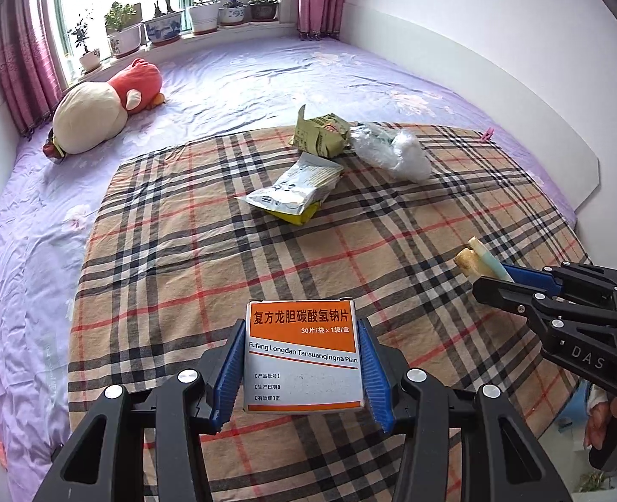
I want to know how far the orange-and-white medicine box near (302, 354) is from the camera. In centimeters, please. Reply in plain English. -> In camera coordinates, the orange-and-white medicine box near (302, 354) has a depth of 10.1 centimeters.
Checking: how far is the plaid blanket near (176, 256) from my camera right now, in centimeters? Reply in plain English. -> The plaid blanket near (176, 256) appears at a camera distance of 17.2 centimeters.
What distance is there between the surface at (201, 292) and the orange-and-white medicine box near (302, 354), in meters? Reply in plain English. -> The actual distance between the surface at (201, 292) and the orange-and-white medicine box near (302, 354) is close to 0.087 meters.
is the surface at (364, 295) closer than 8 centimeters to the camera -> no
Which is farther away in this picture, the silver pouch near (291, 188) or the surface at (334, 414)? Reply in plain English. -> Looking at the silver pouch near (291, 188) and the surface at (334, 414), the one further back is the silver pouch near (291, 188).
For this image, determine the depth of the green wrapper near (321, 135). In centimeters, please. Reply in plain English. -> The green wrapper near (321, 135) appears at a camera distance of 20.8 centimeters.
